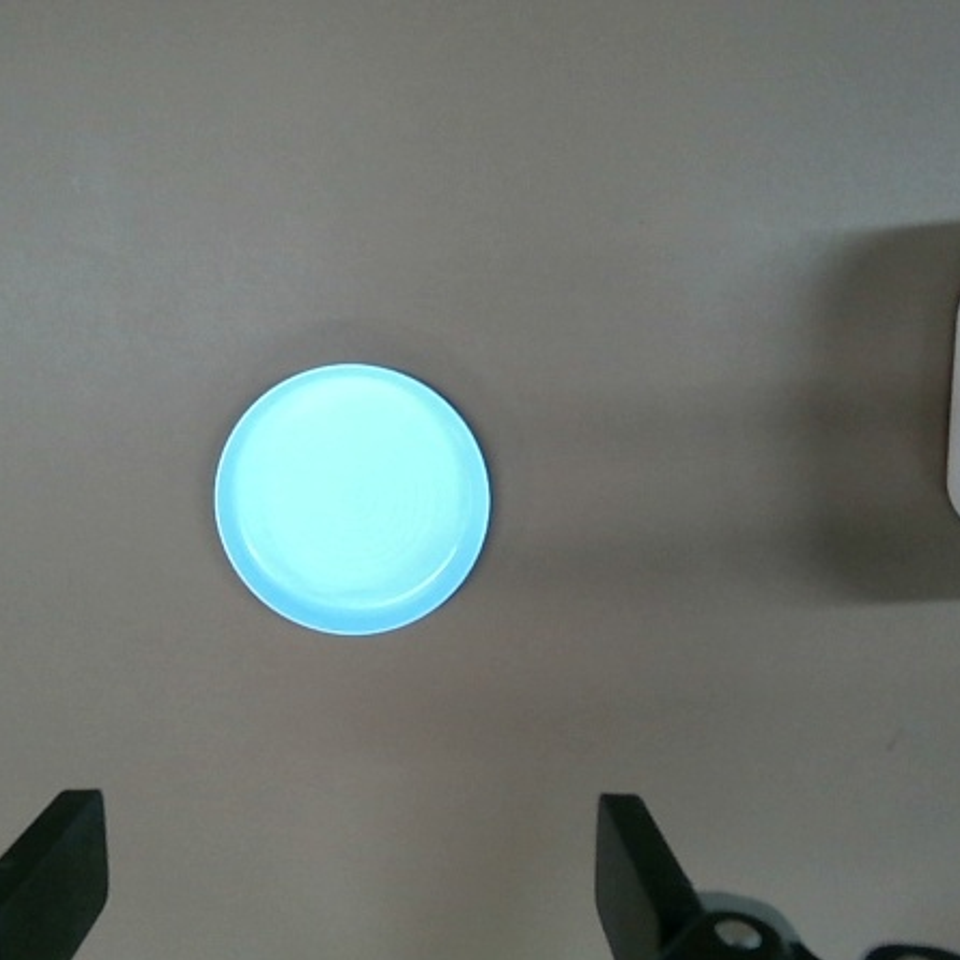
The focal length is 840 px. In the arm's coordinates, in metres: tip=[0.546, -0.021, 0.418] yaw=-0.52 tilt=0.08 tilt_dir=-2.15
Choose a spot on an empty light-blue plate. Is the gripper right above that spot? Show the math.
Empty light-blue plate: pixel (356, 500)
Going straight down, the gripper lands at: (391, 511)
Error right in the picture ≈ -0.024 m
Error up in the picture ≈ 0.008 m
Picture right, in the arm's axes = (cos(yaw), sin(yaw)) = (cos(-0.52), sin(-0.52)) = (0.868, -0.497)
Picture up, in the arm's axes = (-sin(yaw), cos(yaw)) = (0.497, 0.868)
Move = error right × picture right + error up × picture up = -0.024 × (0.868, -0.497) + 0.008 × (0.497, 0.868) = (-0.017, 0.019) m
New position = tip + move = (0.546, -0.021) + (-0.017, 0.019) = (0.529, -0.002) m
Length of the move = √((-0.017)² + 0.019²) = 0.025 m
Lined up (within 0.02 m)? 0.025 ≥ 0.02, so no
